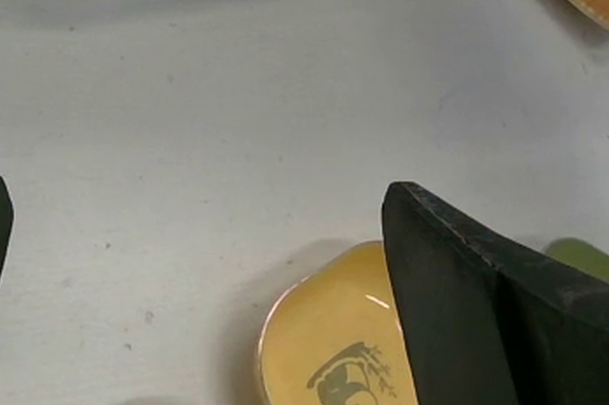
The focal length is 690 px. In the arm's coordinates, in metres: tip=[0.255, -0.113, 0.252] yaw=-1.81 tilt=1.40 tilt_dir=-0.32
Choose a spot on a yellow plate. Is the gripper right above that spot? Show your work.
Yellow plate: at (344, 391)
Spot straight below the gripper: (5, 355)
Offset right in the picture ≈ 0.196 m
Offset up in the picture ≈ -0.007 m
Picture right, in the arm's axes = (cos(yaw), sin(yaw)) = (cos(-1.81), sin(-1.81)) = (-0.237, -0.972)
Picture up, in the arm's axes = (-sin(yaw), cos(yaw)) = (0.972, -0.237)
Move = offset right × picture right + offset up × picture up = 0.196 × (-0.237, -0.972) + (-0.007) × (0.972, -0.237) = (-0.053, -0.189) m
Goal = tip + move = (0.255, -0.113) + (-0.053, -0.189) = (0.202, -0.302) m
Length of the move = √((-0.053)² + (-0.189)²) = 0.196 m
Lined up (within 0.02 m)? 0.196 ≥ 0.02, so no
